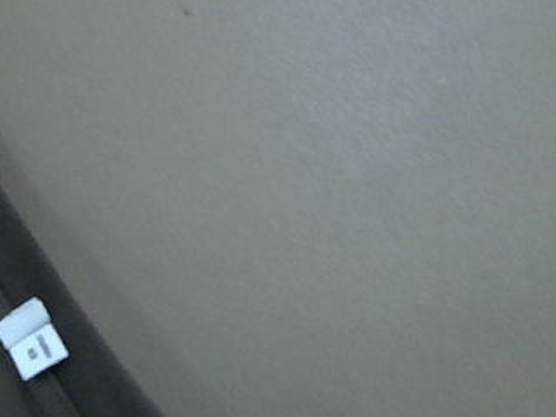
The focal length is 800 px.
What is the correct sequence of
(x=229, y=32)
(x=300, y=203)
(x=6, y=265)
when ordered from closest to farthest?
(x=6, y=265) → (x=300, y=203) → (x=229, y=32)

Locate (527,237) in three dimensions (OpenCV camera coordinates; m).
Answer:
(0.064, 0.008, 0.220)

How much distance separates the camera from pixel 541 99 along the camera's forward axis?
23.8 cm

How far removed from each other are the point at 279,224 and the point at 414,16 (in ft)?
0.262

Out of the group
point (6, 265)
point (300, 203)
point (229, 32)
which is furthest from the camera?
point (229, 32)

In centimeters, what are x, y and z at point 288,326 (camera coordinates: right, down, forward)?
(0.2, 3.0, 21.0)

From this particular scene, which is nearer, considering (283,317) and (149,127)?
(283,317)

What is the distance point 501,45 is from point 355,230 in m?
0.074

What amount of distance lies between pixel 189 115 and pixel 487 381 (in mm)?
109

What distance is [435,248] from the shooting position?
0.219 metres

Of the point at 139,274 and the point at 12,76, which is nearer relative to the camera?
the point at 139,274

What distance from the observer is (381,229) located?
0.726 feet

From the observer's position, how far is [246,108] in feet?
0.780

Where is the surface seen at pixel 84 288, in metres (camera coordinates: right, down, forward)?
(-0.053, 0.022, 0.215)

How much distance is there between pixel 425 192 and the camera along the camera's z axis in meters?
0.226

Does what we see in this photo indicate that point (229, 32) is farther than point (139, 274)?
Yes

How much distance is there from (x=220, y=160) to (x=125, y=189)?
0.094ft

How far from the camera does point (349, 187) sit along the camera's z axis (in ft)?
0.744

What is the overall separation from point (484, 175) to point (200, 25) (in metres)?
0.097

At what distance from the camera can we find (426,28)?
0.248m

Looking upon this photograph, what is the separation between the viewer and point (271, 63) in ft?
0.802

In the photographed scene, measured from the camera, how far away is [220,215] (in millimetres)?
223
